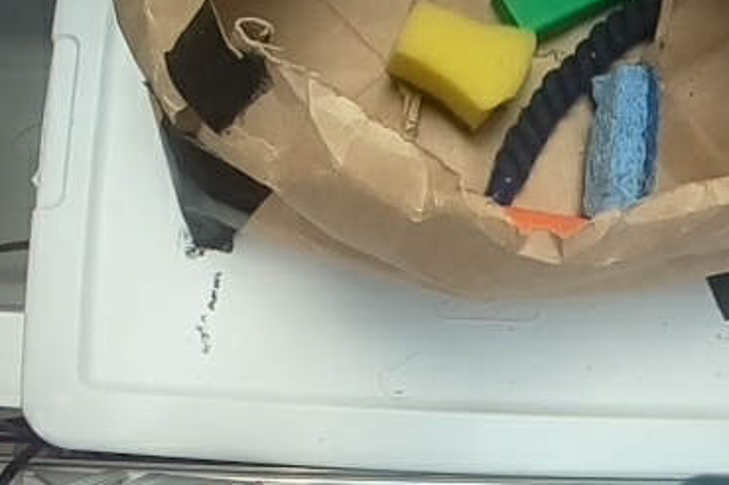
- Compared to the paper bag located at 440,231, is the yellow sponge down or up on screen?
A: up B: down
- A
- Would a robot that picked up the paper bag located at 440,231 and carried it to the yellow sponge need to move it farther from the camera or closer to the camera?
A: closer B: farther
- B
- Is the yellow sponge over 3 inches across?
A: No B: Yes
- A
